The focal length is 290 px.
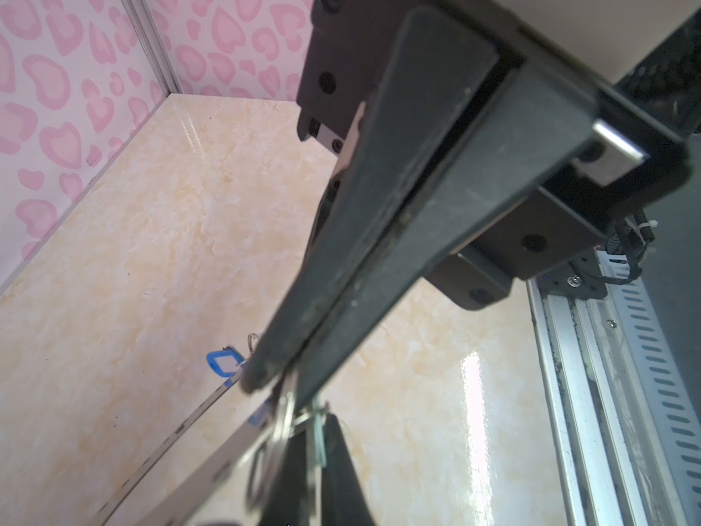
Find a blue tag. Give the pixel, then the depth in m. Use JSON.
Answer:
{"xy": [223, 362], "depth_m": 0.333}

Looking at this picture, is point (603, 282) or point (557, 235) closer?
point (557, 235)

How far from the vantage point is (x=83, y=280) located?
0.380 metres

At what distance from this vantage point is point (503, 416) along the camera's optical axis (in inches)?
12.73

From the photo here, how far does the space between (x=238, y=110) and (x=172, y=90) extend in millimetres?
215

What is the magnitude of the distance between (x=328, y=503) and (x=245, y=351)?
0.311 meters

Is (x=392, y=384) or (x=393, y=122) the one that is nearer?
(x=393, y=122)

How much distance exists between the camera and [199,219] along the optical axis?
44.6cm

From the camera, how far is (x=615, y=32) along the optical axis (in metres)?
0.070

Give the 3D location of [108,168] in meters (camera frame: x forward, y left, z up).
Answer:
(0.505, 0.457, 0.168)

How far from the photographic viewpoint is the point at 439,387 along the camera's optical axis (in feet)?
1.097

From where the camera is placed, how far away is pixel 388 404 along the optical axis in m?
0.322

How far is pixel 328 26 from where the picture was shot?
8.0cm

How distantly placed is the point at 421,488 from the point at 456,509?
0.032 metres

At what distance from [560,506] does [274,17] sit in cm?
78.4

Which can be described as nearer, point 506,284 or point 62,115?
point 506,284

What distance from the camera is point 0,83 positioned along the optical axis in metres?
0.359

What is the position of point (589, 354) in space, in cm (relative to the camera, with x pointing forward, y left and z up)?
(36.3, -26.3, -9.5)

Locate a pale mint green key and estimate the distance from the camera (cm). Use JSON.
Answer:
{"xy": [319, 437], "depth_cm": 7.7}
